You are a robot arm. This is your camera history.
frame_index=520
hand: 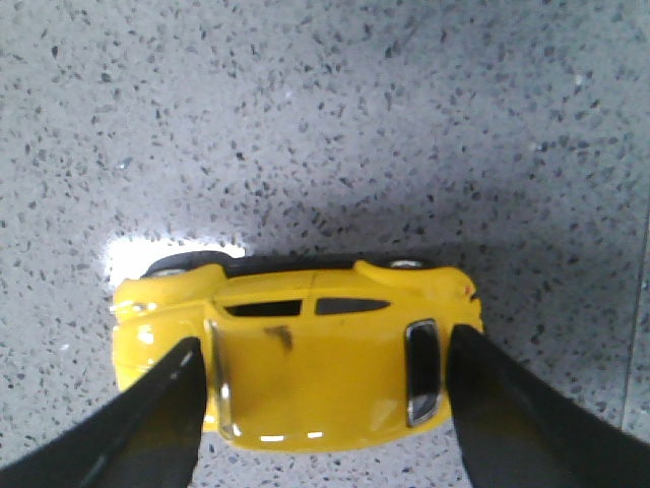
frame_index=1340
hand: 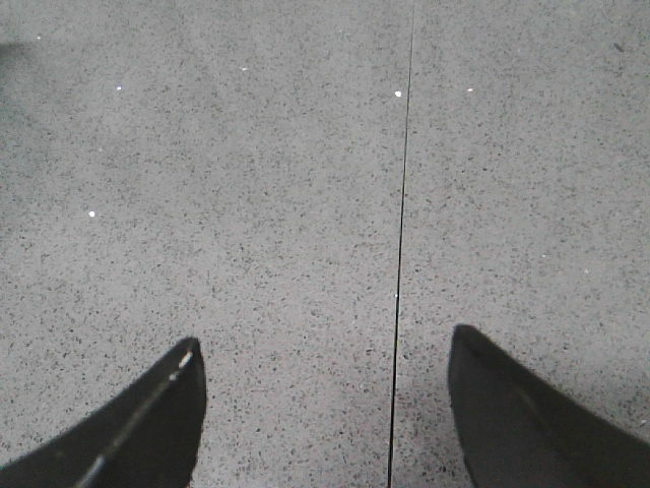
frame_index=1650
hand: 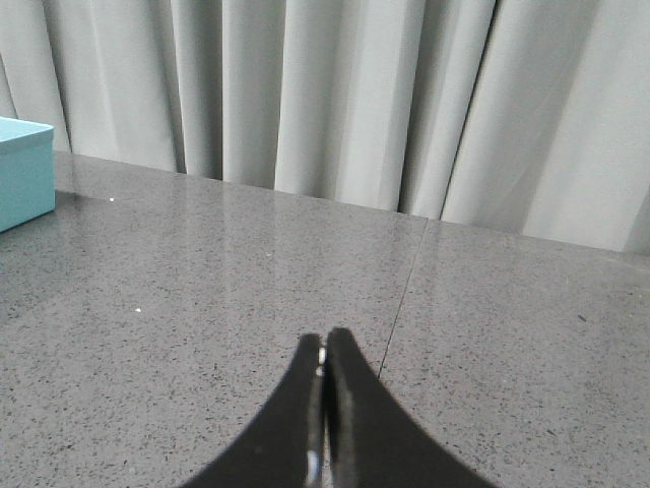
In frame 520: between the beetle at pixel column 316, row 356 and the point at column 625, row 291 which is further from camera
The point at column 625, row 291 is deeper.
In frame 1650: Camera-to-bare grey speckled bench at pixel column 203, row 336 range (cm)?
I'd estimate 41.1 centimeters.
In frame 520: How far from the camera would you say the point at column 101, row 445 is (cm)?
Its depth is about 7.2 centimeters.
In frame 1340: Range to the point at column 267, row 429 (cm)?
The point at column 267, row 429 sits about 31.2 centimeters away.
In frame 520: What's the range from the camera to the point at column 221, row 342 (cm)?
11.5 centimeters or so.
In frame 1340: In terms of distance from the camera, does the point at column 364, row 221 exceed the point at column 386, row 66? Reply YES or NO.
NO
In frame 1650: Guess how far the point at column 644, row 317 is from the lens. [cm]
49.2 centimeters or so.
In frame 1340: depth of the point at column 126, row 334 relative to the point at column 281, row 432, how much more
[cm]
My estimate is 4.9 centimeters.
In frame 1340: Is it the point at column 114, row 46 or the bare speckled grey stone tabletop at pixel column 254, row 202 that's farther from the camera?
The point at column 114, row 46 is the farther one.
